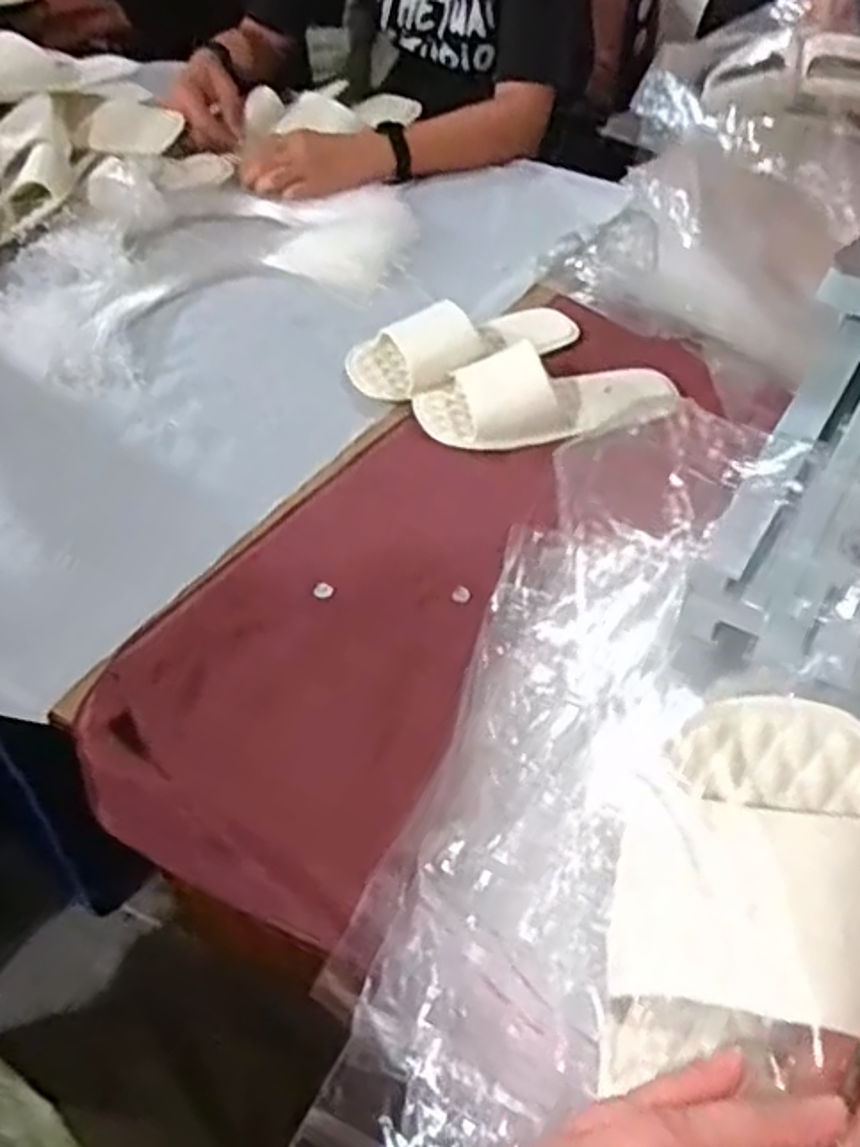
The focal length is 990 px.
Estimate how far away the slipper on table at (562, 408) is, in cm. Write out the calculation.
Opposite edges: (426, 435), (652, 369)
True size ≈ 20.6 cm
Size in the image = √((652 - 426)² + (435 - 369)²) = 235 px
Distance from the camera = focal length · true size / size in the image = 990 · 20.6 / 235 = 86.8 cm
